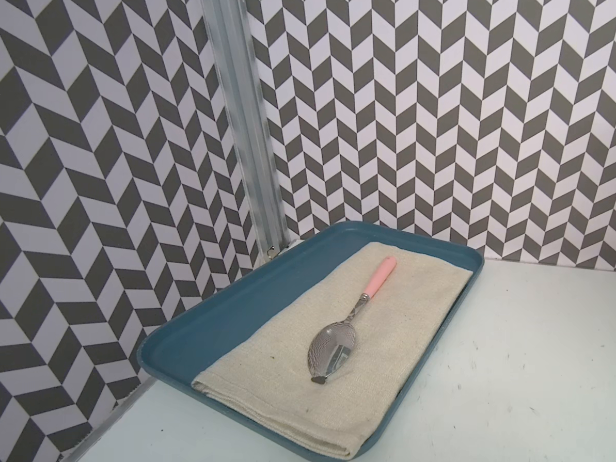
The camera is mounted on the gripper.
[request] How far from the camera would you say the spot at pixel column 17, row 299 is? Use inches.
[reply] 12.6 in from the camera.
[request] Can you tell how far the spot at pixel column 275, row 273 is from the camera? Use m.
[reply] 0.449 m or so.
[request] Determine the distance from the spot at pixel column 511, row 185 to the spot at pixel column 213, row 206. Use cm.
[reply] About 39.0 cm, straight-line.
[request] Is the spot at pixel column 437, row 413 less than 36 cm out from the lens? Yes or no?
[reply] yes
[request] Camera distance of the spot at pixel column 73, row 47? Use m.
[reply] Approximately 0.349 m.
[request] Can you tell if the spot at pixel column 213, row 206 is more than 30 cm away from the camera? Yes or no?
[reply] yes
